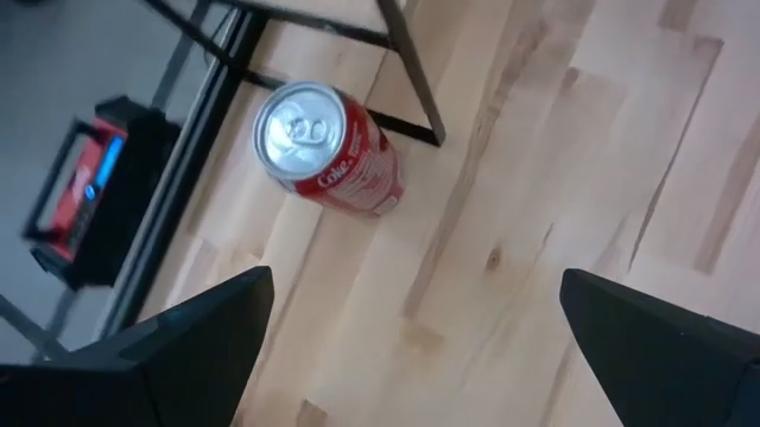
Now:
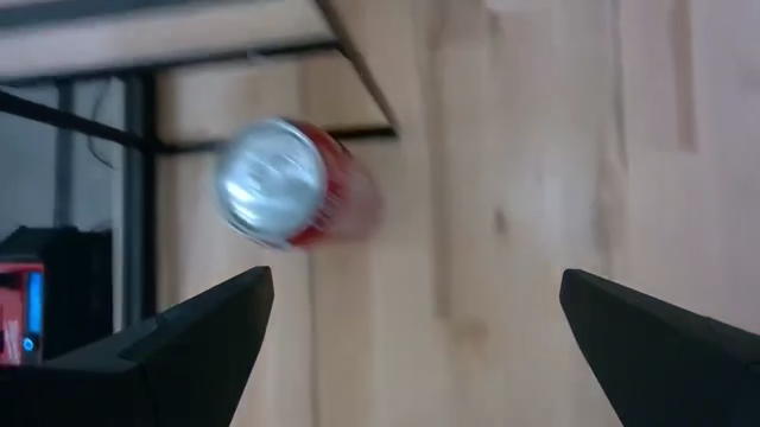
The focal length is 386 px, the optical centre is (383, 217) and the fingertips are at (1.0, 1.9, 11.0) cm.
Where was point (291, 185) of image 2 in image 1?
[315, 141]
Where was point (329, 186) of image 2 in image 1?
[341, 154]
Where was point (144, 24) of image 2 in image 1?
out of view
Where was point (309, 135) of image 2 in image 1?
[346, 108]
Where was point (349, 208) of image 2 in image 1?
[357, 181]
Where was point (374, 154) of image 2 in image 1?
[411, 151]
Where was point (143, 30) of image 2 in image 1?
out of view
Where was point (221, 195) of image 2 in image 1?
[260, 127]
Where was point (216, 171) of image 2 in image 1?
[264, 107]
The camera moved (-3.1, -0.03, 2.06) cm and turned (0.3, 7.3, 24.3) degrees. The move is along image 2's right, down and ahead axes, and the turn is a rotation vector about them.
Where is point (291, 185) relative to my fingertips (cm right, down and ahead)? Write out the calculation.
Same point in image 1: (315, 141)
Lens distortion: small
Without the rotation = (315, 141) rotated by (-0.3, -7.3, -24.3) degrees = (238, 187)
Shift in x = 238 − 291 = -53 px
Pixels from centre = 238 − 383 = -145 px
Depth = (focal length × move right − pixels from centre × move ahead) / shift = (386 × (-3.1) − (-145) × 2.06) / (-53) = (-1196.6 − (-298.7)) / (-53) = -897.9 / (-53) = 16.9 cm
Right of the camera = (x − centre x) × depth / focal length = (291 − 383) × 16.9 / 386 = -4.0 cm
Down from the camera = (y − centre y) × depth / focal length = (185 − 217) × 16.9 / 386 = -1.4 cm
Offset = (right, down, depth) − fingertips = (-4.0, -1.4, 16.9) − (1.0, 1.9, 11.0) = (-5.0, -3.3, 5.9) cm
Is that point where the fingertips would close? no
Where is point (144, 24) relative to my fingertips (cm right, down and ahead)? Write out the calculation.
Same point in image 1: out of view, so can't triangulate
Depth ≈ 15.6 cm
Right of the camera ≈ -9.8 cm
Down from the camera ≈ -8.0 cm
Offset = (right, down, depth) − fingertips = (-9.8, -8.0, 15.6) − (1.0, 1.9, 11.0) = (-10.8, -9.9, 4.6) cm
Is that point where the fingertips would close? no
